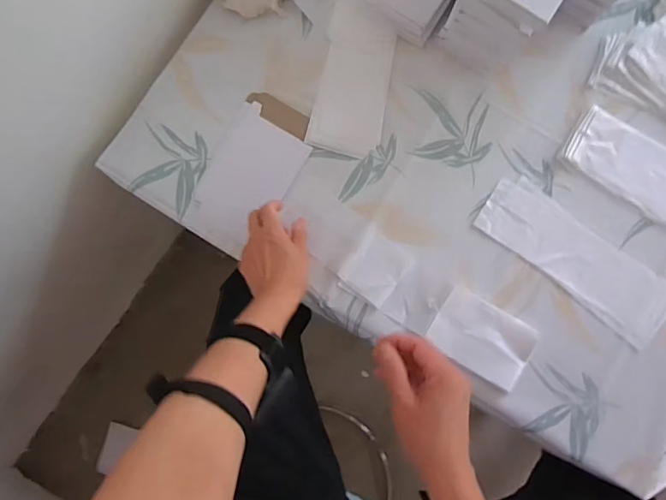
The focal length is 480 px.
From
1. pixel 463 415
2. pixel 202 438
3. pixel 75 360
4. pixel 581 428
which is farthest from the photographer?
pixel 75 360

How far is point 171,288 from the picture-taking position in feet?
3.31

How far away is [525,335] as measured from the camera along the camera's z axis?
0.58m

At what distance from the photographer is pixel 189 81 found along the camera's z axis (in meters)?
0.62

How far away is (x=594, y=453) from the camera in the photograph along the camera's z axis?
0.56 metres

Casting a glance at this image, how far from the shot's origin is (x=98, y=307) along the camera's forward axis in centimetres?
90.6

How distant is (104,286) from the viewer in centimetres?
87.9

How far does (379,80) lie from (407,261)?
0.24 metres

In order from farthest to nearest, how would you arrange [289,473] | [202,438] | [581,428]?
[581,428], [289,473], [202,438]

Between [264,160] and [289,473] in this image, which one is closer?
[289,473]

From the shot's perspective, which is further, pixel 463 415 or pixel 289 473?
pixel 289 473

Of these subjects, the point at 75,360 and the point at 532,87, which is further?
the point at 75,360

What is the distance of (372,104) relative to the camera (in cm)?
61.8

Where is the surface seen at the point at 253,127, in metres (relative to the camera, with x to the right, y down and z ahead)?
(-0.102, -0.157, 0.613)

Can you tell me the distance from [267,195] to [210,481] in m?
0.36

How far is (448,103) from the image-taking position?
2.030ft

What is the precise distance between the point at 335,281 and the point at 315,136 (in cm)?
18.7

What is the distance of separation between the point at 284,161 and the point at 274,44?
6.09 inches

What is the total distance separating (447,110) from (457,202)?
0.401 ft

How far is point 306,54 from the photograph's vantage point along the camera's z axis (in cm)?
62.4

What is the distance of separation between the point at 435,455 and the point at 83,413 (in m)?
0.83

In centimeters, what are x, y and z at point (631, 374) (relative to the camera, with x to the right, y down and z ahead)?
(35.8, 15.0, 57.4)

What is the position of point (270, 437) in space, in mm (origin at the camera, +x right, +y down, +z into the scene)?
(-65, 196, 502)
